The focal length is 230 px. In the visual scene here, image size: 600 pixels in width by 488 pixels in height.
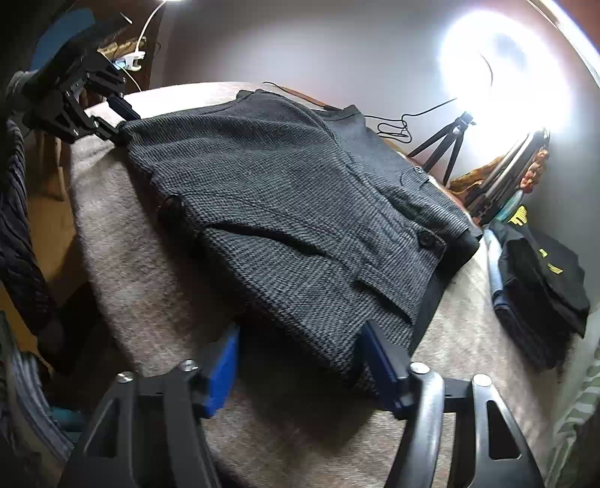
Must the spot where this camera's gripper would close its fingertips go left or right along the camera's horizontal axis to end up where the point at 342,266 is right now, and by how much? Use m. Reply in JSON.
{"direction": "right", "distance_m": 0.027}

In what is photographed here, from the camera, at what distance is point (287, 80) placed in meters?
0.60

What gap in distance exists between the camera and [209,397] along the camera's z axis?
62mm

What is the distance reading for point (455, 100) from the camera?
0.34 m

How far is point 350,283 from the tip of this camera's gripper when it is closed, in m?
0.04

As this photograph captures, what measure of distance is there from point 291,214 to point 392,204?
0.12m

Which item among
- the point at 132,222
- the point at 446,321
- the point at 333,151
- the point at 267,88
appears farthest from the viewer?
the point at 267,88

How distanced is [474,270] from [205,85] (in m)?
0.66

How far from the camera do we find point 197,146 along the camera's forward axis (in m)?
0.18

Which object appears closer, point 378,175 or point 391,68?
point 378,175

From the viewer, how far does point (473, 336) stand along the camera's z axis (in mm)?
190

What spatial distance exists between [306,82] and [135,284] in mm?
730

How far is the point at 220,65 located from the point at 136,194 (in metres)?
1.01

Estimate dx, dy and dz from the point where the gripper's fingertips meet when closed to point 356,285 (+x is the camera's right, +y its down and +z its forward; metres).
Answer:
(0.035, -0.019, 0.023)

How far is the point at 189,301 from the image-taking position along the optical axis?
0.12m

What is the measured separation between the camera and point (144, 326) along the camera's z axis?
101 millimetres

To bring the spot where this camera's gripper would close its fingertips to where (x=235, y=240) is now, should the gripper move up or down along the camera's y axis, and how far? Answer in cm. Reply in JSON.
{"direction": "up", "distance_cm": 4.7}

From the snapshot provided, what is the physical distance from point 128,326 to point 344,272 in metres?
0.14

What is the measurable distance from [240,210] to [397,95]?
553 mm

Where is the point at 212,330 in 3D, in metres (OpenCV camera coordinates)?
(-0.049, 0.039, 0.116)

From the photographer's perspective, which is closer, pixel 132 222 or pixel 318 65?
pixel 132 222

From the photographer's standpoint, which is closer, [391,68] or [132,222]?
[132,222]

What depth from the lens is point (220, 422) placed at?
0.09 meters

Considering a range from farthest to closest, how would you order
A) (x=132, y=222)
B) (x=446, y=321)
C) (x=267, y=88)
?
(x=267, y=88) → (x=446, y=321) → (x=132, y=222)

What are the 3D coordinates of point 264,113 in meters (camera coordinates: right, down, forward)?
(-0.047, -0.183, 0.252)

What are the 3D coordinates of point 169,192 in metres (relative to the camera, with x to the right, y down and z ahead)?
(-0.086, -0.043, 0.130)

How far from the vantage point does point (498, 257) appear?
29.1 cm
